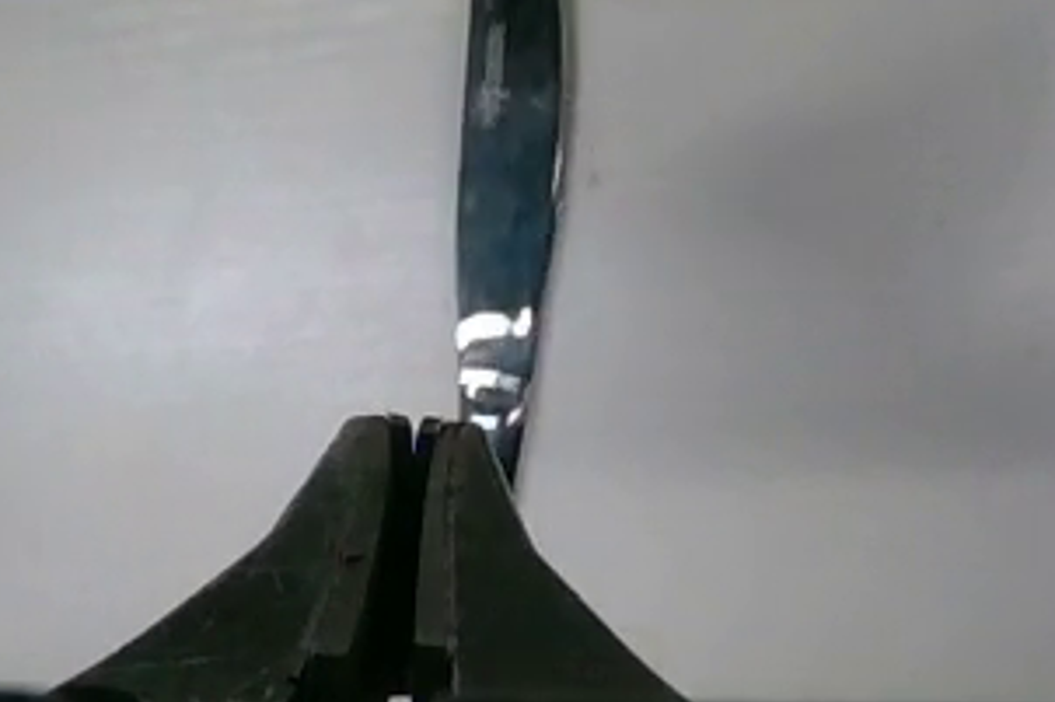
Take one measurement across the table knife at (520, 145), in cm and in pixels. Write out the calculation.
Actual size: about 1.6 cm
Opposite edges: (463, 142), (564, 148)
Size in pixels = sqrt((564 - 463)^2 + (148 - 142)^2) = 101 px
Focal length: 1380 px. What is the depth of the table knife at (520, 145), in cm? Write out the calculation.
Distance from the camera = focal length * actual size / size in pixels = 1380 * 1.6 / 101 = 21.9 cm
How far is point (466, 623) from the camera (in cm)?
9.0
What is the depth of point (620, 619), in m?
0.252
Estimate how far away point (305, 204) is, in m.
0.222
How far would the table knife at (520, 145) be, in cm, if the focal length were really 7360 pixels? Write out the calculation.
Distance from the camera = focal length * actual size / size in pixels = 7360 * 1.6 / 101 = 116.6 cm
